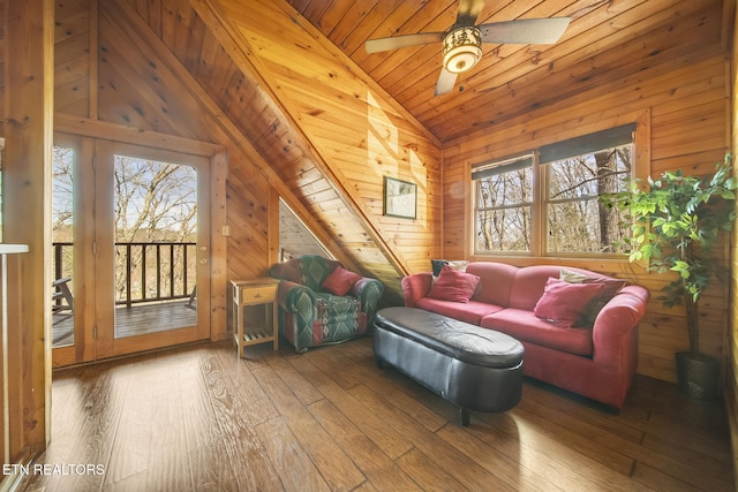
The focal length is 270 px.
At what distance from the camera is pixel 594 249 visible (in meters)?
2.62

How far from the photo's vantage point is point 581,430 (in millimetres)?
1574

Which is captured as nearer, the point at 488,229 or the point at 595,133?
the point at 595,133

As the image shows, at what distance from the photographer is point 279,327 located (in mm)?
3025

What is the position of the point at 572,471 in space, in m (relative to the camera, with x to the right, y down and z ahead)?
(0.97, 1.07, 1.29)

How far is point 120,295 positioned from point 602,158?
5.71 meters

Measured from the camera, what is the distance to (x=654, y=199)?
184 centimetres

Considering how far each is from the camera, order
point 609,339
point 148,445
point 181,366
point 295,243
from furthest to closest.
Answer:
point 295,243, point 181,366, point 609,339, point 148,445

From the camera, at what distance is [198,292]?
9.59 ft

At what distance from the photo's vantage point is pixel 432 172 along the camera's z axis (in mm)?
3588

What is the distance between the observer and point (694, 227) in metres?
1.80

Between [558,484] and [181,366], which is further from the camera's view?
[181,366]

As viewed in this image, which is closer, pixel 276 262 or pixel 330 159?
pixel 330 159

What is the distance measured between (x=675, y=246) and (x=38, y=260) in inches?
158

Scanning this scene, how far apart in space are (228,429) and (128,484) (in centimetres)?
44

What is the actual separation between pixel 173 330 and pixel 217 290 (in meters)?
0.54

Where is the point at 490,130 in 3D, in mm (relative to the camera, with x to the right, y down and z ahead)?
(1433, -1358, 3195)

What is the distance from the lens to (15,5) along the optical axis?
1.33m

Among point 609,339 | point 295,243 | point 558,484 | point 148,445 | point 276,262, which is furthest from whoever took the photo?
point 295,243

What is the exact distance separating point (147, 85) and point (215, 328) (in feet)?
8.36

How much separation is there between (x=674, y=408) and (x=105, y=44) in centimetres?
537

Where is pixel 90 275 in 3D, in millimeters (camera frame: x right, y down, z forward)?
(-2470, 266, 2406)

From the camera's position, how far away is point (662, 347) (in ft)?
7.06
